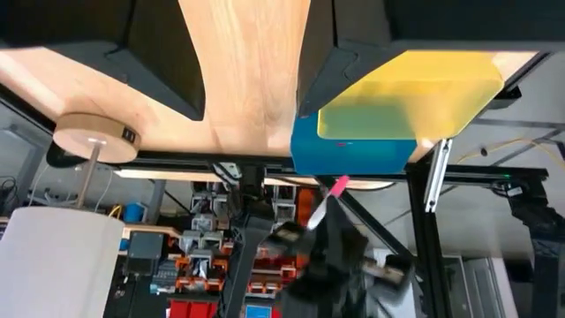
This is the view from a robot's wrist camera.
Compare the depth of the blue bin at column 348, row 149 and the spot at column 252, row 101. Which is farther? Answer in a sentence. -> Seen from the camera, of the blue bin at column 348, row 149 and the spot at column 252, row 101 the further one is the blue bin at column 348, row 149.
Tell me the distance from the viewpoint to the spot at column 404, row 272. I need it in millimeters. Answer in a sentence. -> The image puts the spot at column 404, row 272 at a depth of 307 mm.
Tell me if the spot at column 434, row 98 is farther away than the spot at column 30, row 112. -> Nope
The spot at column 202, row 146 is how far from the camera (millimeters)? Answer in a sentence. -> From where the picture was taken, the spot at column 202, row 146 is about 589 mm away.
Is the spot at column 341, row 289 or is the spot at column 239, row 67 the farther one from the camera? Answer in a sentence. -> Of the spot at column 341, row 289 and the spot at column 239, row 67, the camera is farther from the spot at column 239, row 67.
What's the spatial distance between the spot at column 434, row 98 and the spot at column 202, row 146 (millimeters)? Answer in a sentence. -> The 3D distance between the spot at column 434, row 98 and the spot at column 202, row 146 comes to 427 mm.
